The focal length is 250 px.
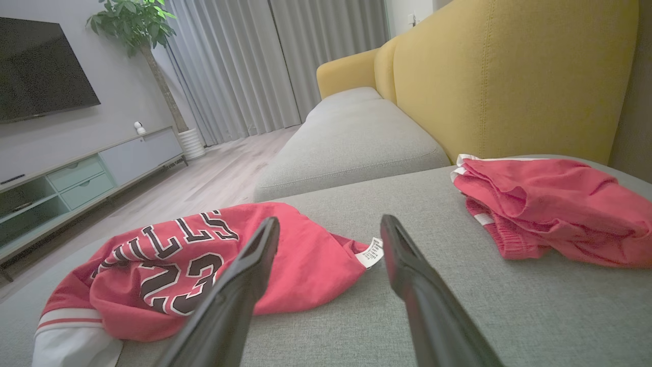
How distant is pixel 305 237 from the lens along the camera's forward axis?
0.929 feet

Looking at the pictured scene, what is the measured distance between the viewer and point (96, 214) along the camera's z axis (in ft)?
7.15

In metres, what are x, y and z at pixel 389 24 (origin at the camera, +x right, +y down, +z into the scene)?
(0.785, -2.224, 3.073)

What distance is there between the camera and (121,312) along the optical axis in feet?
0.74

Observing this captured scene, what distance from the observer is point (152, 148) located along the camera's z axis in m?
2.59

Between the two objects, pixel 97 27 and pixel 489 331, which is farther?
pixel 97 27

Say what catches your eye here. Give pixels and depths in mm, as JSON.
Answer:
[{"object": "garment", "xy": [193, 264], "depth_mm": 267}]

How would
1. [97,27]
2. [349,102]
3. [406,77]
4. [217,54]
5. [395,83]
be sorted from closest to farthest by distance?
1. [406,77]
2. [395,83]
3. [349,102]
4. [97,27]
5. [217,54]

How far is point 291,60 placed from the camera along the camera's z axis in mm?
3481

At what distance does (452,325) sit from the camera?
0.208 feet

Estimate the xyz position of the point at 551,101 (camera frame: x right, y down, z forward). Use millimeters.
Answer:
(444, -200, 476)

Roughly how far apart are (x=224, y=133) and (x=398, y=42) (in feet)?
10.97

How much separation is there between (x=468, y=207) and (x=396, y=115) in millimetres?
809

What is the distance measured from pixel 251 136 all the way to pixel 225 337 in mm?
4188

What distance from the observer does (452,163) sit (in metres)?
0.67

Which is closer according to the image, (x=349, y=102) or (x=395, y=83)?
(x=395, y=83)

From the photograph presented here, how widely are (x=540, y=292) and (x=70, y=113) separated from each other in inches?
130.54

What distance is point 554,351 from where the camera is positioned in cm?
15.9
